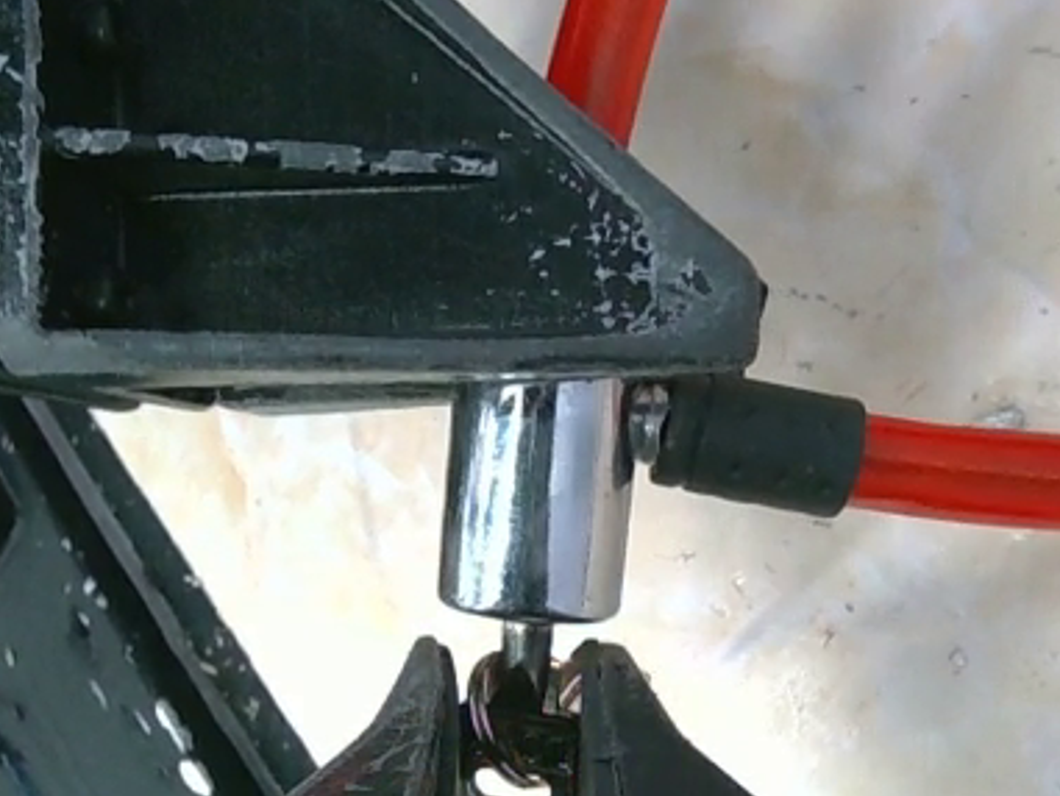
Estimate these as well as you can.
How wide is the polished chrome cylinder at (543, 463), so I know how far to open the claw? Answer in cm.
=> 2.3 cm.
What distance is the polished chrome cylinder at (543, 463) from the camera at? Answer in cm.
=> 13.1 cm.
